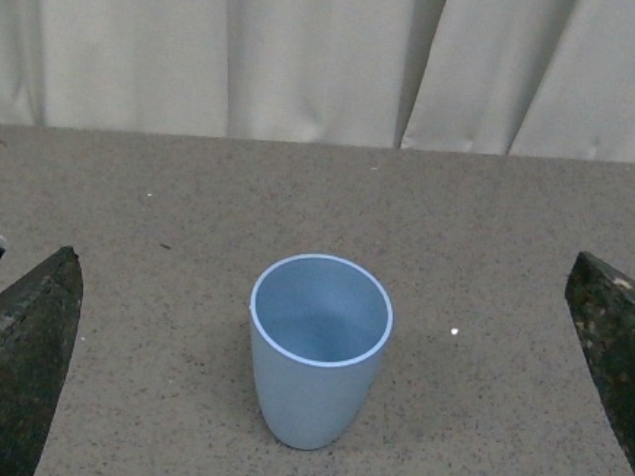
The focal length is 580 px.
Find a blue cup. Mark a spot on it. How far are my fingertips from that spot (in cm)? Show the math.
Where the fingertips would meet: pixel (325, 268), depth ≈ 10.2 cm
Blue cup: pixel (320, 310), depth ≈ 37.7 cm
Ahead = object depth - fingertip depth = 37.7 - 10.2 = 27.5 cm
Right of the fingertips ≈ 2.5 cm
Down from the fingertips ≈ 7.7 cm
Distance = sqrt(ahead^2 + right^2 + down^2) = sqrt(27.5^2 + 2.5^2 + 7.7^2) = 28.7 cm
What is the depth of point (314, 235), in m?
0.54
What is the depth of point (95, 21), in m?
0.60
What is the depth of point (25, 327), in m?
0.08
